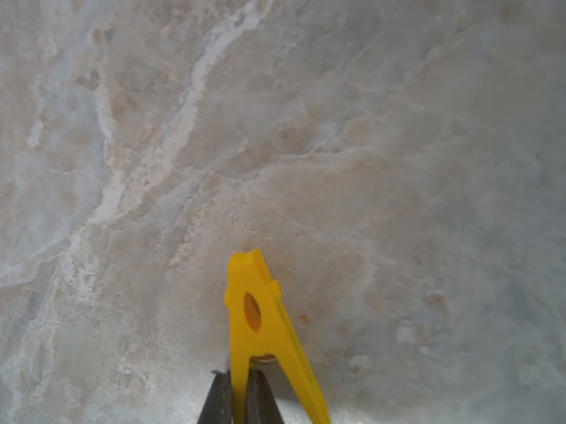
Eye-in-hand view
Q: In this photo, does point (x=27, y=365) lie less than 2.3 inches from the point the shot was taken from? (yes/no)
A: No
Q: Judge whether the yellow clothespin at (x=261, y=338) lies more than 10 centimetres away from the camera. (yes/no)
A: No
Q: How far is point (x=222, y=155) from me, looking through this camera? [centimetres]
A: Approximately 9.2 centimetres
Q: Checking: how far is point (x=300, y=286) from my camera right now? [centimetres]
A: Approximately 9.3 centimetres
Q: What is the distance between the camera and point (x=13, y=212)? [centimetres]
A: Approximately 10.1 centimetres
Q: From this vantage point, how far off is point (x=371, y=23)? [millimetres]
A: Approximately 86 millimetres
